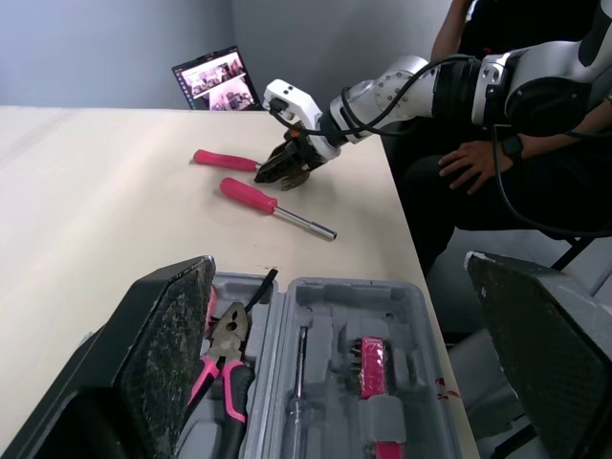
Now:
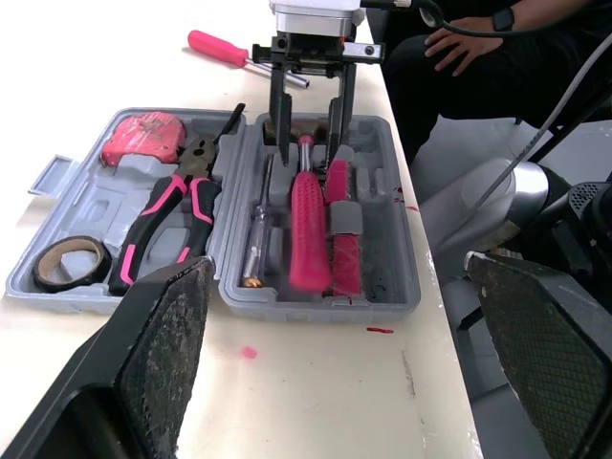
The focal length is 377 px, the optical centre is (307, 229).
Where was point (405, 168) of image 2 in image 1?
[441, 340]
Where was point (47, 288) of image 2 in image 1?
out of view
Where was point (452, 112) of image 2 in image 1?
[468, 224]
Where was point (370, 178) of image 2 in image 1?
[408, 362]
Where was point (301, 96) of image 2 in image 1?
[330, 251]
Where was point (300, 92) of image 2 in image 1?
[329, 244]
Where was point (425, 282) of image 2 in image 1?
out of view
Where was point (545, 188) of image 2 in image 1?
hidden
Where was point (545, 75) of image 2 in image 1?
[557, 193]
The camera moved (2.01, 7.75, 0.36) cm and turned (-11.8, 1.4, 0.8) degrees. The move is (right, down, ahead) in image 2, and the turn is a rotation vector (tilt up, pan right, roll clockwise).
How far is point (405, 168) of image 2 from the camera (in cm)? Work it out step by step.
Match in image 1: (441, 340)
Lens distortion: small
Without the rotation = (441, 340) rotated by (11.8, -1.4, -0.8) degrees = (427, 257)
Disparity in y = 257 - 168 = 89 px
Pixels from centre = 257 - 229 = 28 px
Depth = (focal length * move down - pixels from centre * move ahead) / disparity = (377 * 7.75 - 28 * 0.36) / 89 = (2921.75 - 10.08) / 89 = 2911.67 / 89 = 32.7 cm
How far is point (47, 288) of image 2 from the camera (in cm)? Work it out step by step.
Match in image 1: out of view, so can't triangulate
Estimated depth: about 21.8 cm
